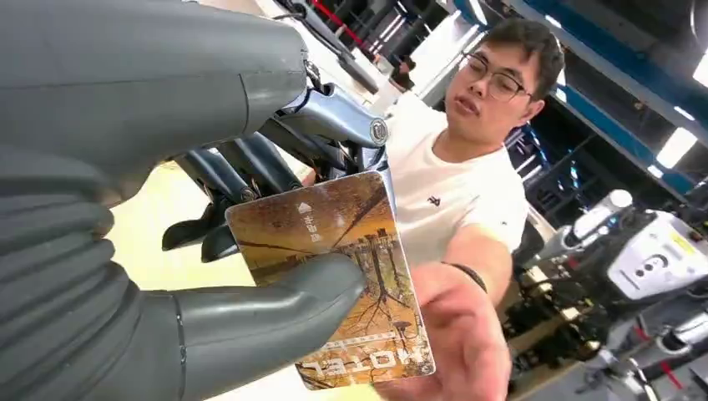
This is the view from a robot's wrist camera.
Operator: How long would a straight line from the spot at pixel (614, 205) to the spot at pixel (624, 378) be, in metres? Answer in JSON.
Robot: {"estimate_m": 0.76}
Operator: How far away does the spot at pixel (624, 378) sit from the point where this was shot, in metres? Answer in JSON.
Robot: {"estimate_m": 1.57}
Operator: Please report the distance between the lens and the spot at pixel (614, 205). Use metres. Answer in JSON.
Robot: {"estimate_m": 1.63}
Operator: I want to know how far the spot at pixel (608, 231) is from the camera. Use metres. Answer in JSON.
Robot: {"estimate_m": 1.66}
